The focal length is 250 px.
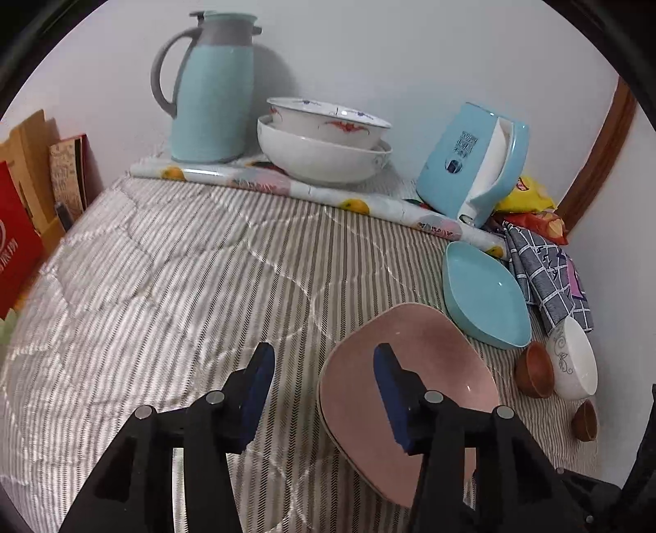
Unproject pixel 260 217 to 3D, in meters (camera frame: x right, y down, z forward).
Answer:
(-0.071, -0.076, 0.271)

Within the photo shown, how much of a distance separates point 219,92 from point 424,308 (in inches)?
13.90

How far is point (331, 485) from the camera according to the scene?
0.131 metres

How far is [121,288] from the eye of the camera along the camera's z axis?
0.176 metres

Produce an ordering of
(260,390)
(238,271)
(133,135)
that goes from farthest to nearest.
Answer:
1. (133,135)
2. (238,271)
3. (260,390)

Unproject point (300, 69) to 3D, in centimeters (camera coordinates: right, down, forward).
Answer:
(-3.9, -36.2, 30.6)

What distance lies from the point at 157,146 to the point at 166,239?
274 mm

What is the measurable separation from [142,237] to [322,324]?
0.690 feet

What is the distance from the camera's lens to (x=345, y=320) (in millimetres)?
216

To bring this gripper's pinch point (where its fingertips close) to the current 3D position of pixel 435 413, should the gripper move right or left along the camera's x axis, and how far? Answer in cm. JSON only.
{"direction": "right", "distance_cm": 3.6}

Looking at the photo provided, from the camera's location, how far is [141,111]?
12.48 inches

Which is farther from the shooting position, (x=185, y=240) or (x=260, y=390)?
(x=185, y=240)

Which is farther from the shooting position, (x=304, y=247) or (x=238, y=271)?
(x=304, y=247)

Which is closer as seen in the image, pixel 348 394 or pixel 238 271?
pixel 348 394

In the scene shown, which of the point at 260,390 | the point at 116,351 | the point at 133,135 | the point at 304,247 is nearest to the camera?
the point at 260,390

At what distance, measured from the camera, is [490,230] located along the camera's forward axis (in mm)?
384

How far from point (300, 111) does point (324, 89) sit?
6.93 inches

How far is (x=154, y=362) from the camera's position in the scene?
151 millimetres

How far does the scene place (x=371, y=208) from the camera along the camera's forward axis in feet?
0.995

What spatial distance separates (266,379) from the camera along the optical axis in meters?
0.101

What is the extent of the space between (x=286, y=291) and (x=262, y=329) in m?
0.043

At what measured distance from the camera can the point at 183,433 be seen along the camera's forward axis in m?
0.062

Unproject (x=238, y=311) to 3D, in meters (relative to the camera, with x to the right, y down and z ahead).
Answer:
(-0.070, 0.022, 0.197)

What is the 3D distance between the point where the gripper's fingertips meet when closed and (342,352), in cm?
2.9

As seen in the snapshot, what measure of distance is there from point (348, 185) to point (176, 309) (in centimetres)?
25.1

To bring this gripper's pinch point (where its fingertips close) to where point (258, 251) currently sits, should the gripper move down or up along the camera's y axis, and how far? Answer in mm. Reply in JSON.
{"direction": "up", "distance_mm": 67}

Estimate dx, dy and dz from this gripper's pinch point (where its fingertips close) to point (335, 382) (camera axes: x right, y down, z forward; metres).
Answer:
(0.008, 0.024, 0.015)
